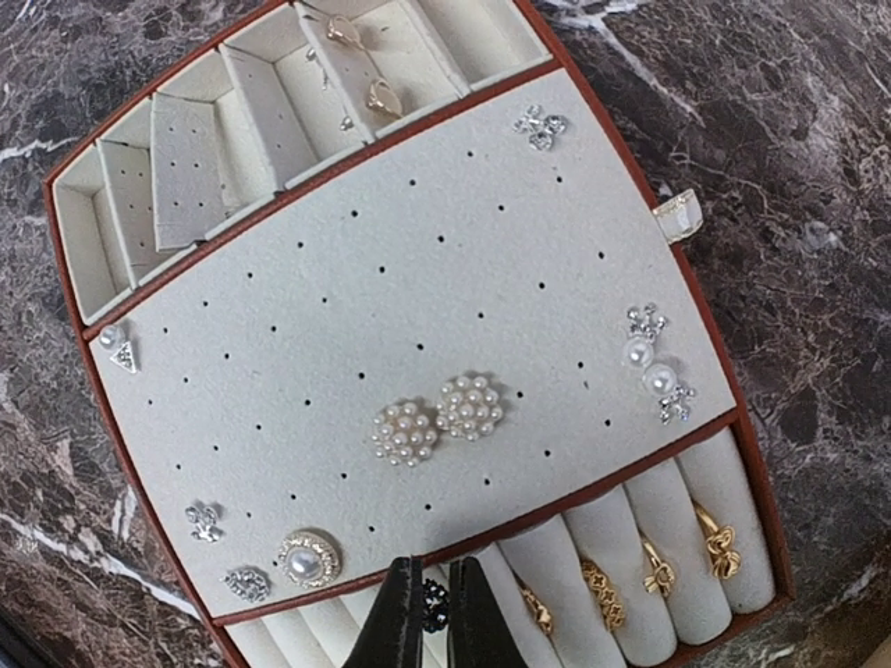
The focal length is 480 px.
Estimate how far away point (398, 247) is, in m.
0.101
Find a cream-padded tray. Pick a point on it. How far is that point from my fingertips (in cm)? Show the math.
Where the fingertips would meet: pixel (434, 577), depth: about 9.4 cm
Cream-padded tray: pixel (409, 277), depth: about 10.1 cm
Ahead = object depth - fingertip depth = 10.1 - 9.4 = 0.7 cm
Right of the fingertips: about -0.5 cm
Down from the fingertips: about -6.4 cm
Distance = sqrt(ahead^2 + right^2 + down^2) = sqrt(0.7^2 + (-0.5)^2 + (-6.4)^2) = 6.5 cm
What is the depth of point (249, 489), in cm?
10.7
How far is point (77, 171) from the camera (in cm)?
11.9
